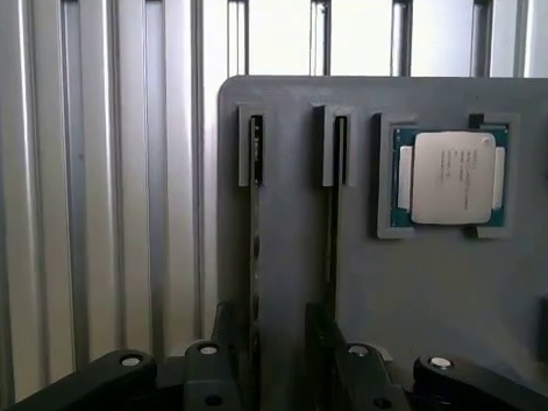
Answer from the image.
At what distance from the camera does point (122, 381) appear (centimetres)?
9.3 centimetres

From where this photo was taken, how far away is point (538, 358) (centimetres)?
24.7 centimetres

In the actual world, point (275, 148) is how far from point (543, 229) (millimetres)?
140 millimetres

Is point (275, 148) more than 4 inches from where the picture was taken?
yes

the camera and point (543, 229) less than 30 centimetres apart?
yes

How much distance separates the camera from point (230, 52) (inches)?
8.6 inches

